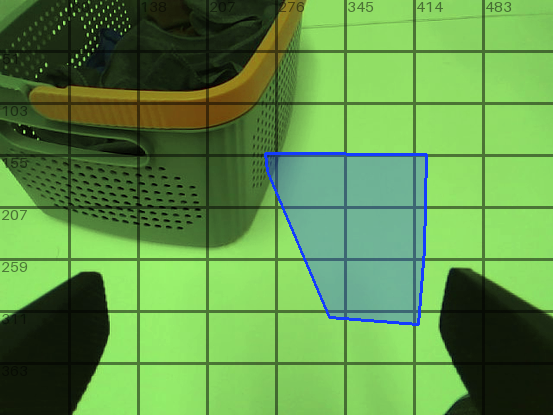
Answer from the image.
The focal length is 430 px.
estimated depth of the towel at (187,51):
54 cm.
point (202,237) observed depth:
40 cm.
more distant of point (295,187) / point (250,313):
Point (295,187).
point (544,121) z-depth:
55 cm.
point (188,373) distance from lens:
34 cm.
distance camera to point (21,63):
42 cm.
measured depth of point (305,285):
39 cm.
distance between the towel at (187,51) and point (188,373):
37 cm.
